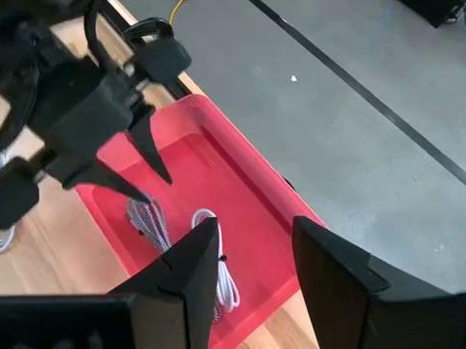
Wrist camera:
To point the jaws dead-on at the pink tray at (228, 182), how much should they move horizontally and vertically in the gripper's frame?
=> left 1 cm; down 10 cm
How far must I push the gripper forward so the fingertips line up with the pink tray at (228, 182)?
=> 29 cm
